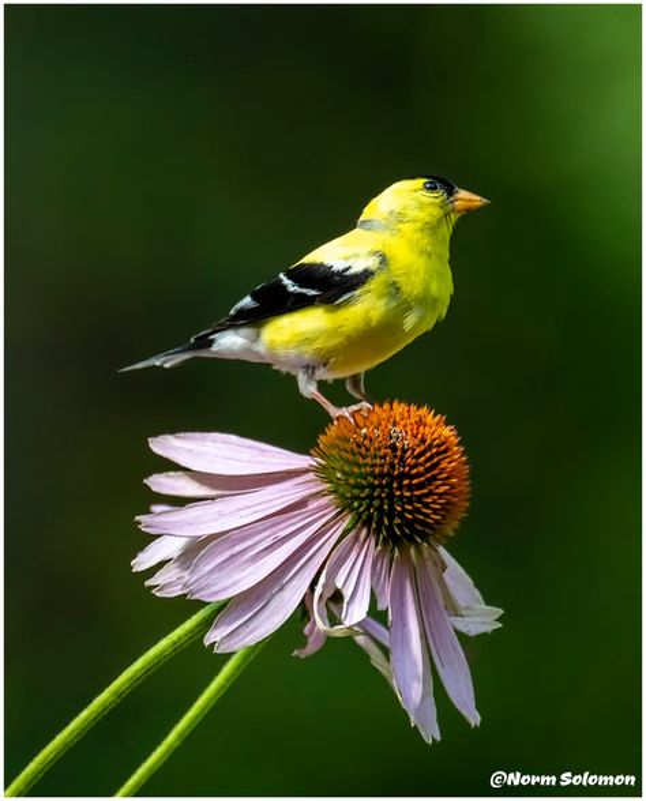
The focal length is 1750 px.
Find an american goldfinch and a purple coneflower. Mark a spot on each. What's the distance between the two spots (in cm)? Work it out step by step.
American goldfinch: at (348, 293), depth ≈ 54.6 cm
Purple coneflower: at (329, 544), depth ≈ 50.5 cm
Gap across the image ≈ 7.5 cm
Depth gap = 54.6 − 50.5 = 4.1 cm
Distance = √(gap across the image² + depth gap²) = √(7.5² + 4.1²) = 8.5 cm
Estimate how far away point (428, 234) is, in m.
0.56
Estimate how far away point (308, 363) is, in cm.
54.7
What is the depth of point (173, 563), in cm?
49.7
